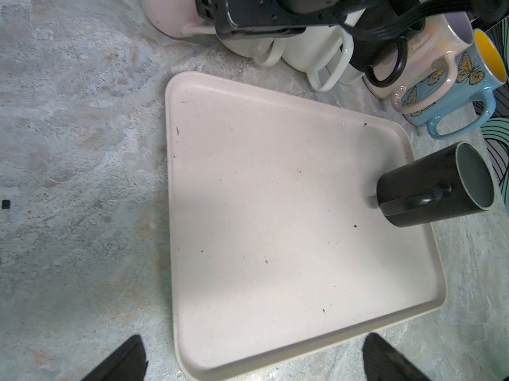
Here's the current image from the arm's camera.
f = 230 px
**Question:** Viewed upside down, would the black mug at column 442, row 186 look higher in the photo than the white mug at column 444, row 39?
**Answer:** yes

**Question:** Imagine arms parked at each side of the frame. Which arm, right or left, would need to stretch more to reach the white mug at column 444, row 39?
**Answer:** left

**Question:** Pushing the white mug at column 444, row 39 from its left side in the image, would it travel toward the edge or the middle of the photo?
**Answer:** the edge

